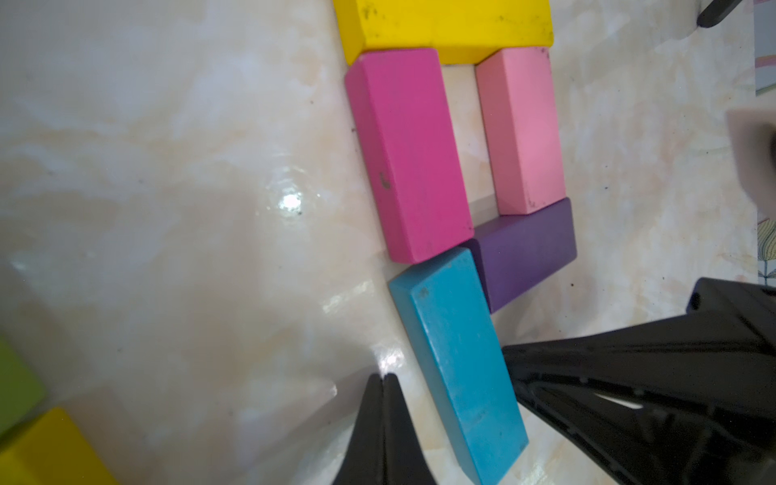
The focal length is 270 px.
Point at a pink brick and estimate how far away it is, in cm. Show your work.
Location: (521, 129)
Endpoints: (485, 135), (558, 126)
Size in pixels = sqrt((558 - 485)**2 + (135 - 126)**2) = 74 px
Actual size ~ 3.1 cm
Depth = focal length * actual size / size in pixels = 270 * 3.1 / 74 = 11.3 cm
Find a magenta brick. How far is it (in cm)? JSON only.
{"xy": [409, 155], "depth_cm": 8.3}
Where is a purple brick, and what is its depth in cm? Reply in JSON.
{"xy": [524, 256], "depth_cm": 10.9}
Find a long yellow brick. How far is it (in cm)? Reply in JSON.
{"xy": [449, 25], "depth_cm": 8.7}
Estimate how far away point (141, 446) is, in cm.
6.7
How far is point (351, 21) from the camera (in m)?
0.08
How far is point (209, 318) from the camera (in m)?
0.07
